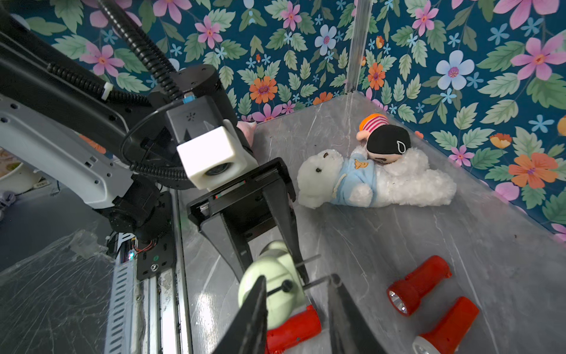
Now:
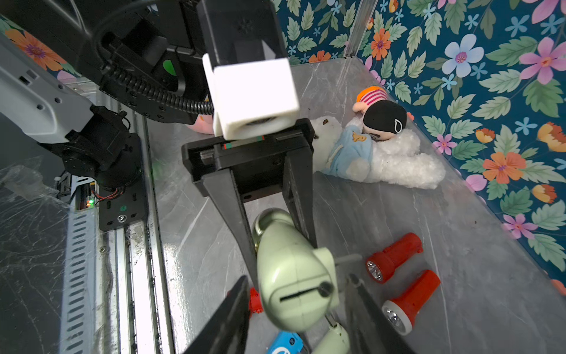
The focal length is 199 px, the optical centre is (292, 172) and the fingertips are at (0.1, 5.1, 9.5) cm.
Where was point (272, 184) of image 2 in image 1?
[266, 218]
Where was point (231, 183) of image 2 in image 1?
[222, 223]
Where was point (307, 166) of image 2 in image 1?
[282, 195]
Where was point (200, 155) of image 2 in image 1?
[200, 208]
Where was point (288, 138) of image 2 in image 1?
[265, 177]
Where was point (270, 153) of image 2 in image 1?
[250, 192]
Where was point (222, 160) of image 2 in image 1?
[214, 207]
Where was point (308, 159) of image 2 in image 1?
[282, 189]
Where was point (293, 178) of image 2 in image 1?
[271, 207]
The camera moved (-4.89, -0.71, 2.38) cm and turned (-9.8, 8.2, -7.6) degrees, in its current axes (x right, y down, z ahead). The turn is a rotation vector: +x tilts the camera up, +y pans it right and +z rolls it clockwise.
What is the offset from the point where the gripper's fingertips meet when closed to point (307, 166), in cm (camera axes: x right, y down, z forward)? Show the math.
In image 1: (282, 195)
Lens distortion: small
Corrected for the turn = (282, 195) rotated by (9.8, -8.2, 7.6) degrees = (252, 158)
Disparity in x = 252 - 307 = -55 px
Pixels from centre = 252 - 292 = -40 px
Depth = (focal length × move right - pixels from centre × move ahead) / disparity = (199 × (-4.89) - (-40) × 2.38) / (-55) = (-973.11 - (-95.2)) / (-55) = -877.91 / (-55) = 16.0 cm
Right of the camera = (x - centre x) × depth / focal length = (307 - 292) × 16.0 / 199 = 1.2 cm
Down from the camera = (y - centre y) × depth / focal length = (166 - 172) × 16.0 / 199 = -0.5 cm
From the fingertips = (right, down, depth) - fingertips = (1.2, -0.5, 16.0) - (0.1, 5.1, 9.5) = (1.1, -5.6, 6.5) cm
Between the fingers? no
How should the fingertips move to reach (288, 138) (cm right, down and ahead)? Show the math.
In image 1: (265, 177)
Lens distortion: small
Corrected for the turn = (265, 177) rotated by (9.8, -8.2, 7.6) degrees = (237, 137)
Disparity in x = 237 - 288 = -51 px
Pixels from centre = 237 - 292 = -55 px
Depth = (focal length × move right - pixels from centre × move ahead) / disparity = (199 × (-4.89) - (-55) × 2.38) / (-51) = (-973.11 - (-130.9)) / (-51) = -842.21 / (-51) = 16.5 cm
Right of the camera = (x - centre x) × depth / focal length = (288 - 292) × 16.5 / 199 = -0.3 cm
Down from the camera = (y - centre y) × depth / focal length = (138 - 172) × 16.5 / 199 = -2.8 cm
From the fingertips = (right, down, depth) - fingertips = (-0.3, -2.8, 16.5) - (0.1, 5.1, 9.5) = (-0.4, -7.9, 7.0) cm
Between the fingers? no
